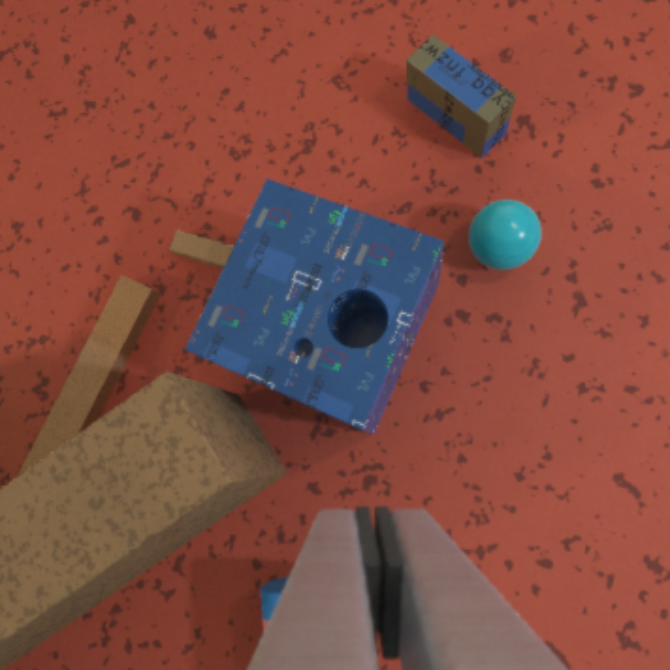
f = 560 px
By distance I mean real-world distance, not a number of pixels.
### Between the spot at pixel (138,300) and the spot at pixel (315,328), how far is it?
6.2 in

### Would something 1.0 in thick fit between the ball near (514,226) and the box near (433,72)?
Yep

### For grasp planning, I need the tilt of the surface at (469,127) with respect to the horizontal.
90°

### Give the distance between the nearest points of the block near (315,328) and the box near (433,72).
3.6 in

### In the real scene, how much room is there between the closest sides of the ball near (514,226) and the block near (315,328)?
1.0 in

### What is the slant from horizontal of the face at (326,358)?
0°

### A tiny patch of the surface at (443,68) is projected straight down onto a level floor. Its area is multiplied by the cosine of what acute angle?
0°

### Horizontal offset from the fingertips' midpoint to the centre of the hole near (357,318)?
3.4 in

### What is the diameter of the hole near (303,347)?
0.4 in

